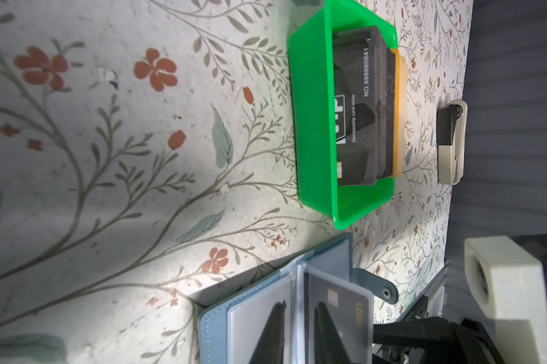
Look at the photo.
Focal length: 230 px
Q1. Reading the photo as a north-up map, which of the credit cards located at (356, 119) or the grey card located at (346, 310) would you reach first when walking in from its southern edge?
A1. The grey card

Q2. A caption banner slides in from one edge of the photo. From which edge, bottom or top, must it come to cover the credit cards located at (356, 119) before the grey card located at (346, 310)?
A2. Top

